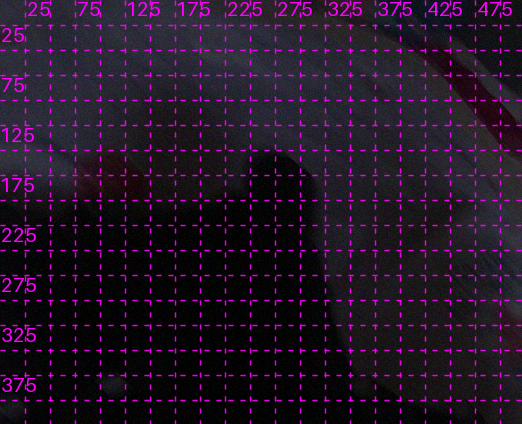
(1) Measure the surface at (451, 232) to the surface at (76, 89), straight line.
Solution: 16.4 in.
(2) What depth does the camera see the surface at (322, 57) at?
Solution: 19.4 in.
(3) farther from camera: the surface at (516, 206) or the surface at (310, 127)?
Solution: The surface at (516, 206).
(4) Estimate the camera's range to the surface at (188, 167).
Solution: 10.6 in.
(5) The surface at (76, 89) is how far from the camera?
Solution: 10.7 in.
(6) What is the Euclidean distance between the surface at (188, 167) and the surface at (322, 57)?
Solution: 13.5 in.
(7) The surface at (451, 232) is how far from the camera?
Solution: 13.6 in.
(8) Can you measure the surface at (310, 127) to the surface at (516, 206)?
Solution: 20.2 in.
